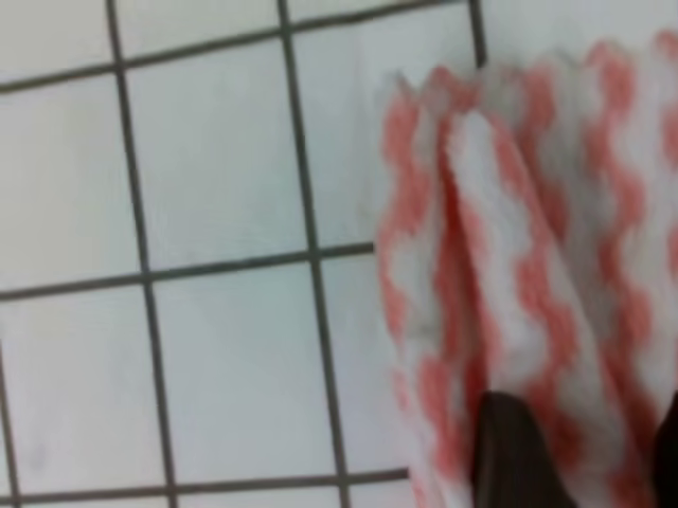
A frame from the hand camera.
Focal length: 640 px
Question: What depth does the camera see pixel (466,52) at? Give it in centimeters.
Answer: 15.4 cm

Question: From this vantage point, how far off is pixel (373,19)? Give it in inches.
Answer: 6.2 in

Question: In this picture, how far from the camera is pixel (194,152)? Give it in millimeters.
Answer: 165 mm

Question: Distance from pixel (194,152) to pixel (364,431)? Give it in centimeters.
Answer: 8.3 cm

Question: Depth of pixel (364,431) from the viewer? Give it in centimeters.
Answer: 16.0 cm

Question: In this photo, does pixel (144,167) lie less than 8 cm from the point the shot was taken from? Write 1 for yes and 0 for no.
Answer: 0

